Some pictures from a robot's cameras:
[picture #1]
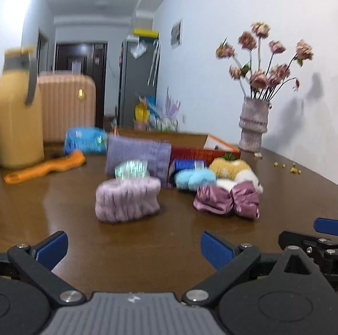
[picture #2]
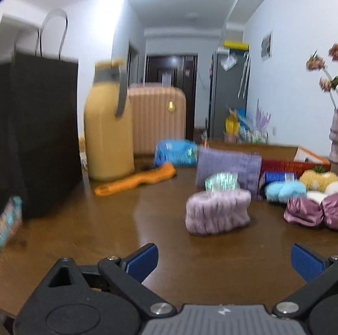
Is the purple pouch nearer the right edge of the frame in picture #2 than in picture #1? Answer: yes
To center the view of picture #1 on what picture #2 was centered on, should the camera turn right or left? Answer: left
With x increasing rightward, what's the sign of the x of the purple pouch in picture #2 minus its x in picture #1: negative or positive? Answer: positive
